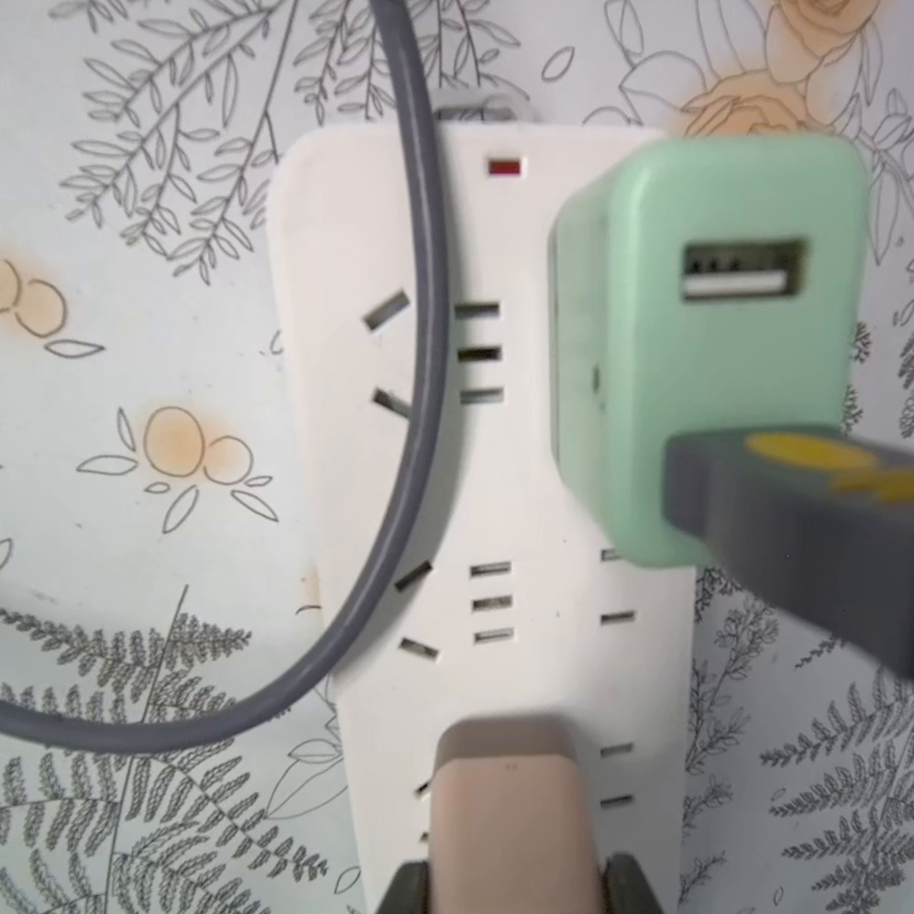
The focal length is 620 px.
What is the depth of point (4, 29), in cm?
9.9
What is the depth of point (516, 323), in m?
0.099
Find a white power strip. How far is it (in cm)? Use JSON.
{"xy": [534, 625], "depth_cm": 11.4}
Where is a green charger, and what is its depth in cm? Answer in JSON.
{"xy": [711, 247], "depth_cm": 6.9}
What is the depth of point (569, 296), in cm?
8.7
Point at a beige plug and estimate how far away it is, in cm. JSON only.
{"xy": [515, 893], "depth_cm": 7.8}
